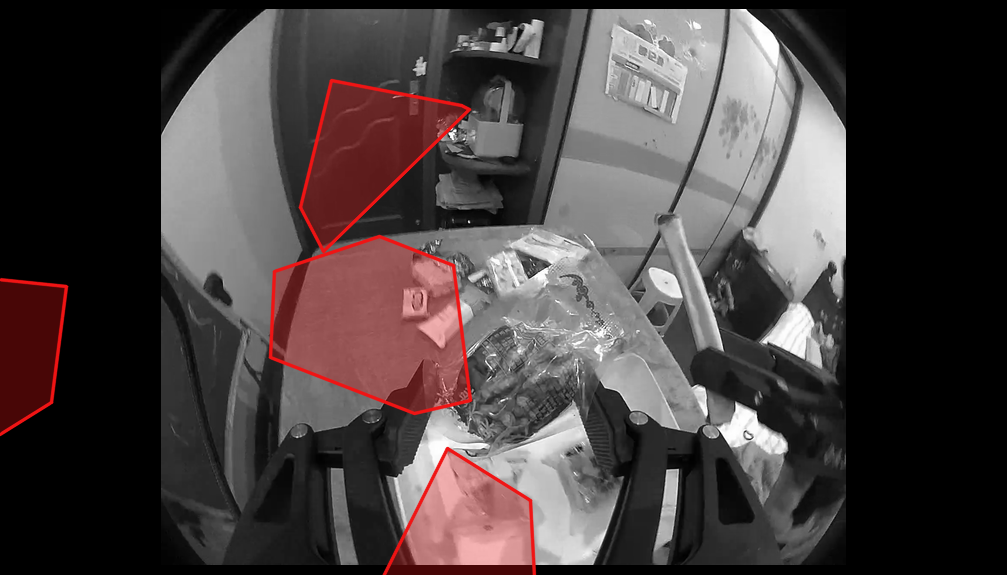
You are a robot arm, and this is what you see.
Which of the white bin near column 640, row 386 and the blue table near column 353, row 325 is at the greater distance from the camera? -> blue table
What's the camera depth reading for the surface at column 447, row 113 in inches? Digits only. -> 41.5
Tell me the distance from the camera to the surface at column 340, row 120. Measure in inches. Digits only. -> 35.6
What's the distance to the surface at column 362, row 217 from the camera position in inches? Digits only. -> 53.8
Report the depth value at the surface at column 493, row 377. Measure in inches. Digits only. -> 3.8
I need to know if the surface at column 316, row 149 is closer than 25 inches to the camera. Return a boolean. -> false
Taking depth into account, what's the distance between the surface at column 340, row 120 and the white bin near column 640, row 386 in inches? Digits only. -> 60.6
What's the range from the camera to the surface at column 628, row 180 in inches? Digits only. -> 36.2
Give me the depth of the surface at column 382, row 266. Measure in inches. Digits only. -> 18.9
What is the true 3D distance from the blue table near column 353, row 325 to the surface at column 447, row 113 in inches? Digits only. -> 46.4
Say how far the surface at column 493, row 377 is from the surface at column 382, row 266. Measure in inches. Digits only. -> 18.0
